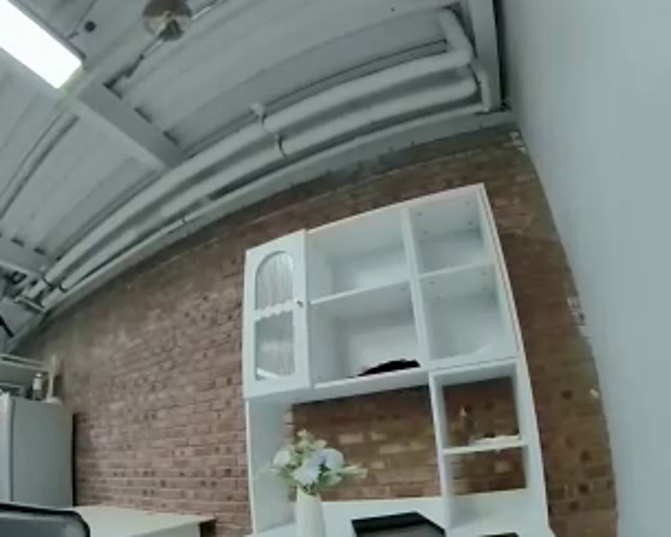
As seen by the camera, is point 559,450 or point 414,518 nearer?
point 414,518

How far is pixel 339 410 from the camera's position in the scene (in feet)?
4.249

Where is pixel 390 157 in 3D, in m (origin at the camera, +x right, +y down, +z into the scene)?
(0.282, -0.604, 1.831)

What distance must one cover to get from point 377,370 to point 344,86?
1.239 metres

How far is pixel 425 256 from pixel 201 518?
165.3cm

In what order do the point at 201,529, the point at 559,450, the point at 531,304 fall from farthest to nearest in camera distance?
the point at 201,529 > the point at 531,304 > the point at 559,450

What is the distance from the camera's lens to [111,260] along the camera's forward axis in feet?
7.816

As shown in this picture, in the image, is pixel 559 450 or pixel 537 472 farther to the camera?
pixel 559 450

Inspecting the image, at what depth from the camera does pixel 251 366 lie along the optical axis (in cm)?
120.2

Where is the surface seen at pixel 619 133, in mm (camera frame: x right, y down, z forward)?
(631, -367, 639)

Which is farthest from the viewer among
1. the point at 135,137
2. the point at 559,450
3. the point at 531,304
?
the point at 135,137

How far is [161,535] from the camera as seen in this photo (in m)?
1.051

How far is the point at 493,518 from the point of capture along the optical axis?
28.88 inches

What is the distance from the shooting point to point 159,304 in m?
2.160

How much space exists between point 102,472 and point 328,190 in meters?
2.399

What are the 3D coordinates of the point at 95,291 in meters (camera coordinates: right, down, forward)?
(-2.123, 0.081, 2.729)

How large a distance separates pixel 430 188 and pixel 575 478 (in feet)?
4.608

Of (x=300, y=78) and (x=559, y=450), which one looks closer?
(x=559, y=450)

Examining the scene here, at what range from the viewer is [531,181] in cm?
141.9

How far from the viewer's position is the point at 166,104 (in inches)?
74.34

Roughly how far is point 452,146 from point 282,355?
4.381 feet

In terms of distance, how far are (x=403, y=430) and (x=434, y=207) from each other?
2.806 feet

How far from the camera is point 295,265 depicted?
4.327 ft
